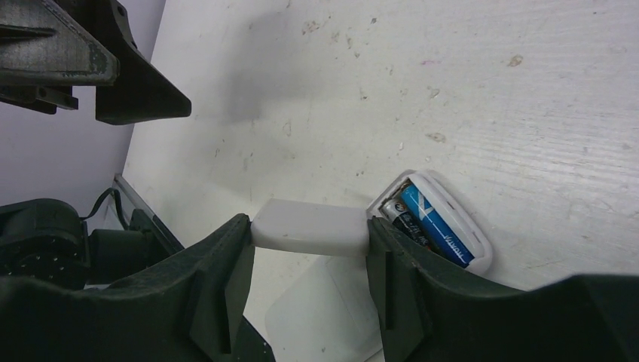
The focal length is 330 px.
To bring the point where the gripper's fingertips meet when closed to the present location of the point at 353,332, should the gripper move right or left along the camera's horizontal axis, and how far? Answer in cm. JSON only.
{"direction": "right", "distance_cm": 2.2}

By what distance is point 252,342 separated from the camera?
0.236 metres

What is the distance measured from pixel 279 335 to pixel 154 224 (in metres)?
0.285

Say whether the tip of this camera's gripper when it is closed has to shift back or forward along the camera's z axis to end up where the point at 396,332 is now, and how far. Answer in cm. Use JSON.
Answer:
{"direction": "back", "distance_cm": 5.1}

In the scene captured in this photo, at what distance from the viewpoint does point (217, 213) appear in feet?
1.011

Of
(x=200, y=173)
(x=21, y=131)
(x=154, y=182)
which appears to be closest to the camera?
(x=200, y=173)

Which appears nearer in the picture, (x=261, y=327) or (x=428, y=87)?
(x=428, y=87)

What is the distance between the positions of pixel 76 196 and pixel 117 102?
0.456 m

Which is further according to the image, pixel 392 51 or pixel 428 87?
pixel 392 51

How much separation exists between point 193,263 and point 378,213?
0.335 ft

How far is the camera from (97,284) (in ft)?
1.167

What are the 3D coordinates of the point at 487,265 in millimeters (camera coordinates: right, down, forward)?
(67, 33, 127)

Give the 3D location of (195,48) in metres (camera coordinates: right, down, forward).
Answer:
(-0.162, -0.176, 0.434)

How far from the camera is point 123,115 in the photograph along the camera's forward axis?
9.65 inches

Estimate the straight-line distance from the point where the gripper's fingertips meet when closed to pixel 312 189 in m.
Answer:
0.068

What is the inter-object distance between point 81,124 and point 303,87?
0.516 m

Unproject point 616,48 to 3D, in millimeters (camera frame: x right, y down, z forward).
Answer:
(104, -46, 113)

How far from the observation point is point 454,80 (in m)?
0.155

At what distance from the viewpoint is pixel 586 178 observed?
0.113 metres

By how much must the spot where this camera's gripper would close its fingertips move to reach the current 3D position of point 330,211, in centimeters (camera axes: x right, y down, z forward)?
(0.9, -0.4, 0.2)

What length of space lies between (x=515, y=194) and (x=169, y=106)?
0.748 feet

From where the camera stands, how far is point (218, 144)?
1.093 feet

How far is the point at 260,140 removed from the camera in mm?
274

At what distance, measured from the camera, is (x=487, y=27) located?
0.147 meters

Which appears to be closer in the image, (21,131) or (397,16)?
(397,16)

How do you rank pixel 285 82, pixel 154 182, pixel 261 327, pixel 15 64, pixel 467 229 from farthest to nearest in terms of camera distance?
pixel 154 182 → pixel 285 82 → pixel 261 327 → pixel 15 64 → pixel 467 229

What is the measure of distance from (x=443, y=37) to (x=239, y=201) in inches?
7.80
